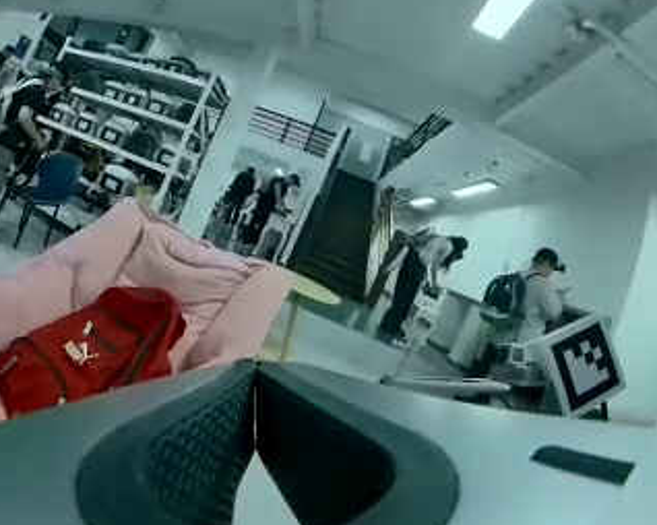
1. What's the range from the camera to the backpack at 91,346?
59.7 centimeters
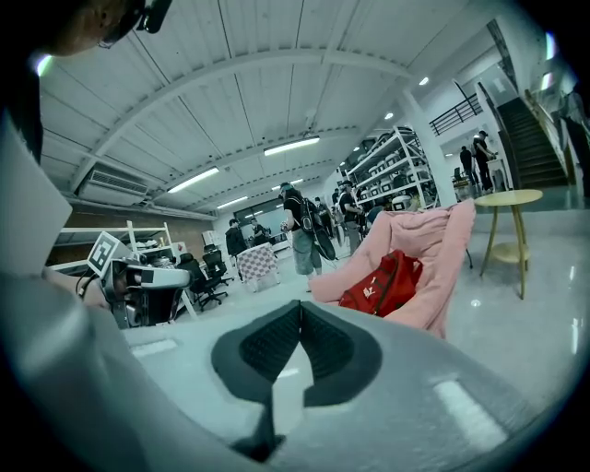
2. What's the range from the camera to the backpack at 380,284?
61.5 centimeters
